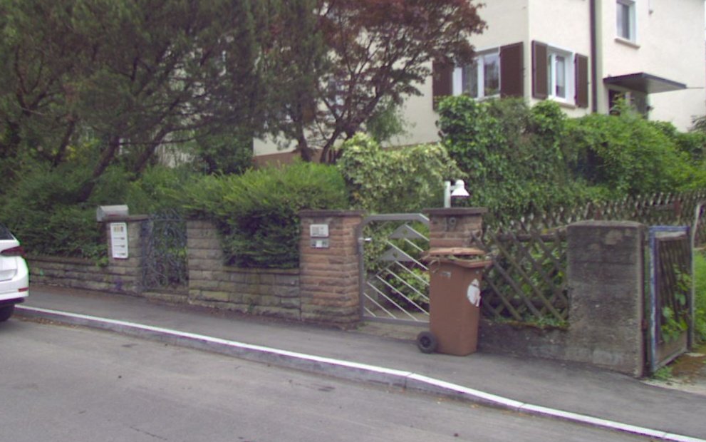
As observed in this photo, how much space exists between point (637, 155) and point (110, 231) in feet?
32.1

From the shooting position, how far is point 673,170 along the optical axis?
14.7 m

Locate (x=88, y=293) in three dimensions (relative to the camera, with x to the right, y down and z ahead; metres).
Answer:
(-3.96, 1.06, 10.32)

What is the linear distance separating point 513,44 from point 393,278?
393 inches

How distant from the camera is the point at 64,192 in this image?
428 inches

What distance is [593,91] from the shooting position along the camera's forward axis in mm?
19334

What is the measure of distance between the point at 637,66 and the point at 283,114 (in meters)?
13.4

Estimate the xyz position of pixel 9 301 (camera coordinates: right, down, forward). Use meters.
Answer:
(-3.93, 0.91, 7.77)

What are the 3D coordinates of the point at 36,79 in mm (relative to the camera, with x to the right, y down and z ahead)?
(-5745, -2493, 12274)

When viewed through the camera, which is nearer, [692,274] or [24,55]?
[692,274]

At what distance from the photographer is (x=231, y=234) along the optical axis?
873cm

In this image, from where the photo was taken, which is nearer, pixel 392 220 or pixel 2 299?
pixel 2 299

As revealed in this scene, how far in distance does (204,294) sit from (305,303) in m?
1.63

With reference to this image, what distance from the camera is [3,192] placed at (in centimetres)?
1348

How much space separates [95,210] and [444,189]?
5309 mm

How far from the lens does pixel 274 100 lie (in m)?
10.3

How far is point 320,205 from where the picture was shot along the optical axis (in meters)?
8.41

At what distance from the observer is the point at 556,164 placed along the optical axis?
12188mm

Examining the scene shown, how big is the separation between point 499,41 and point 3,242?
13295 mm

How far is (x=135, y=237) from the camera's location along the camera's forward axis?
980cm

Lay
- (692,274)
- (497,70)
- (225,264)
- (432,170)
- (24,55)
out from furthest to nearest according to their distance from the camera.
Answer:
(497,70)
(24,55)
(432,170)
(225,264)
(692,274)

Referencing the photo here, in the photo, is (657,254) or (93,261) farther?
(93,261)

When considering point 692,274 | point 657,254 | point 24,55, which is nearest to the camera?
point 657,254
